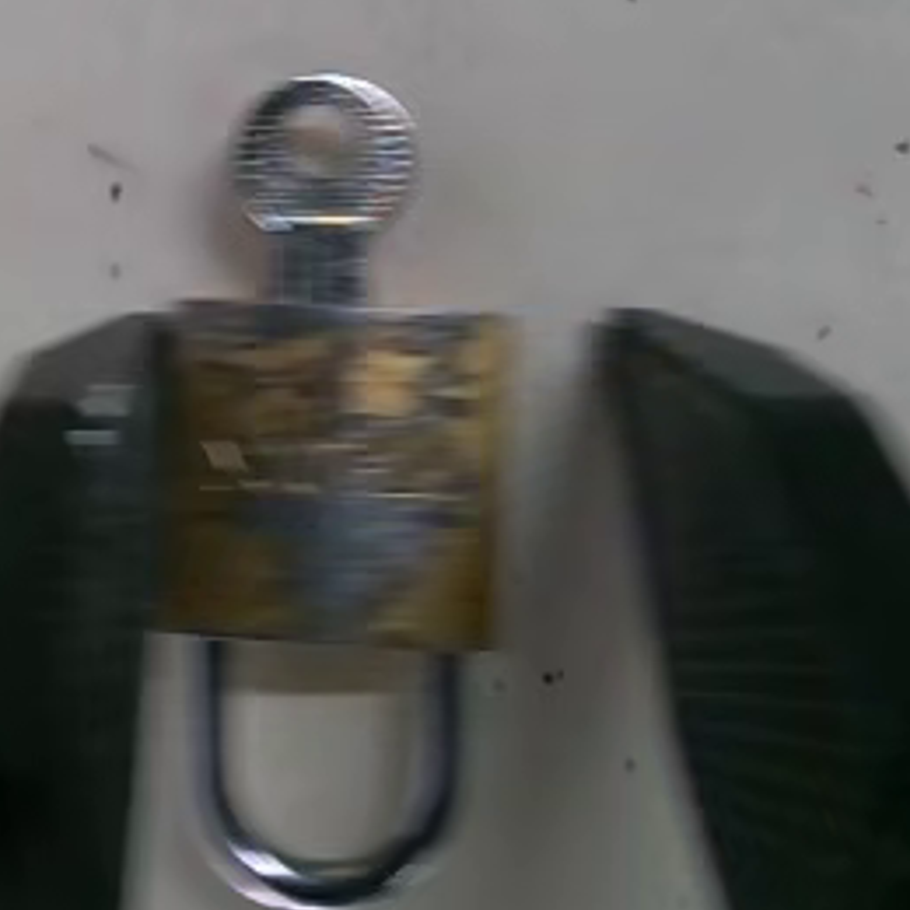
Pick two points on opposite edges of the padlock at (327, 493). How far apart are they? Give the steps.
Physical span ≈ 2.4 cm
Endpoints: (170, 485), (498, 503)
Span in the image = √((498 − 170)² + (503 − 485)²) = 328 px
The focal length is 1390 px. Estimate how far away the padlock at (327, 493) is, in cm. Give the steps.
Depth = focal length × physical span ÷ span in the image = 1390 × 2.4 ÷ 328 = 10.2 cm
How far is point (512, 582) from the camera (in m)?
0.10
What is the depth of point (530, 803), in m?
0.09
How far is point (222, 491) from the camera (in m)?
0.10
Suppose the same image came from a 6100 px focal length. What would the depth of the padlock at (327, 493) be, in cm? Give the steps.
Depth = focal length × physical span ÷ span in the image = 6100 × 2.4 ÷ 328 = 44.6 cm
